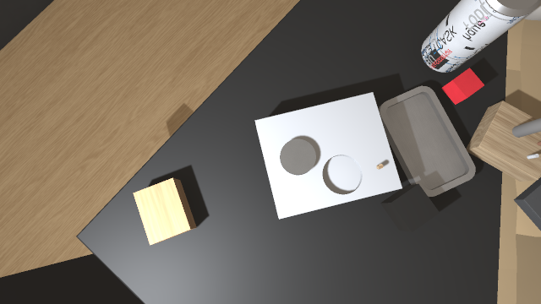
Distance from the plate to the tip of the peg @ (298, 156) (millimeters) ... 7
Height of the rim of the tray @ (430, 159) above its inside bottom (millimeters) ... 8
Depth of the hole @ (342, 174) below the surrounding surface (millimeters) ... 8
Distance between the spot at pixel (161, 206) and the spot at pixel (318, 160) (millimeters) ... 176
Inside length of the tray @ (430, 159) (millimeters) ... 108
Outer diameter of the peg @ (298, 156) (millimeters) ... 38
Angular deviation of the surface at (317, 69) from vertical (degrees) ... 90
